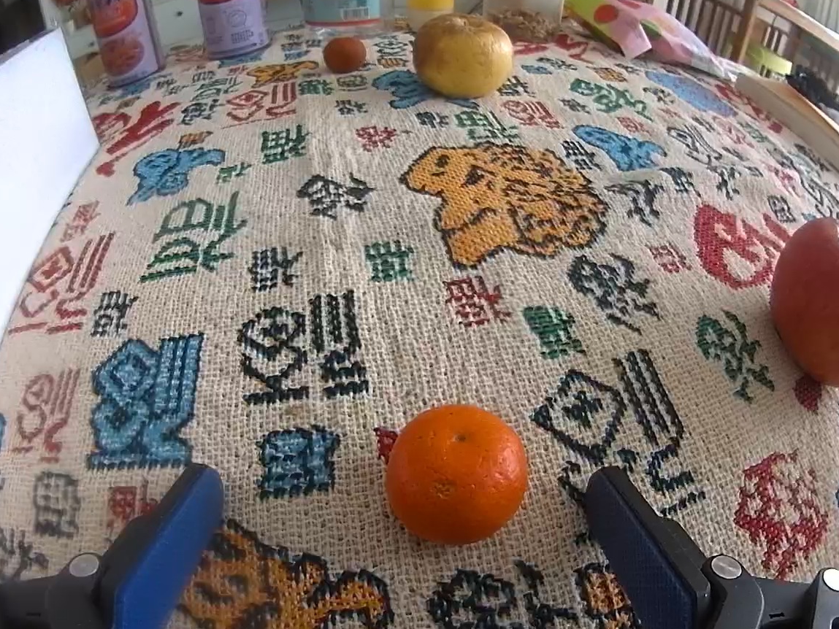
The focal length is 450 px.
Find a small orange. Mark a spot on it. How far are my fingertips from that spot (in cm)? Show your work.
Where the fingertips would meet: at (399, 462), depth ≈ 13.1 cm
Small orange: at (456, 475), depth ≈ 9.2 cm
Forward = object depth - fingertip depth = 9.2 - 13.1 = -3.9 cm
Right of the fingertips ≈ 1.2 cm
Down from the fingertips ≈ -0.7 cm
Straight-line distance = √(forward² + right² + down²) = √((-3.9)² + 1.2² + (-0.7)²) = 4.1 cm
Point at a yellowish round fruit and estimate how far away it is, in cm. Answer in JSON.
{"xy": [461, 54], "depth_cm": 22.6}
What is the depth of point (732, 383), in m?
0.130
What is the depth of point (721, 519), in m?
0.102
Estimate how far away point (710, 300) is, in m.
0.154
